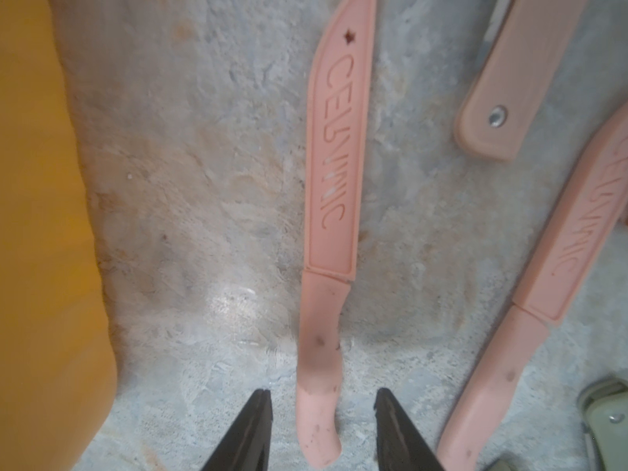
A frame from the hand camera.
- In the gripper's frame, what is the left/right and up/down move toward the glossy salmon-pink knife located at column 341, row 69? Report lengths in cm.
- 0.5 centimeters to the right / 9.7 centimeters up
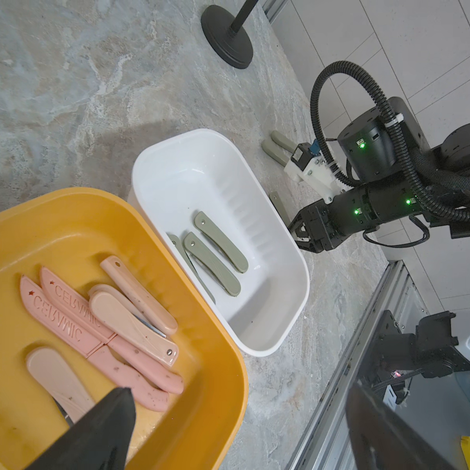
- In the gripper's frame, what is the left/right and up/down move toward the white storage box located at column 191, row 173? Report lengths in cm.
- 7.3 centimeters to the left / 0.4 centimeters up
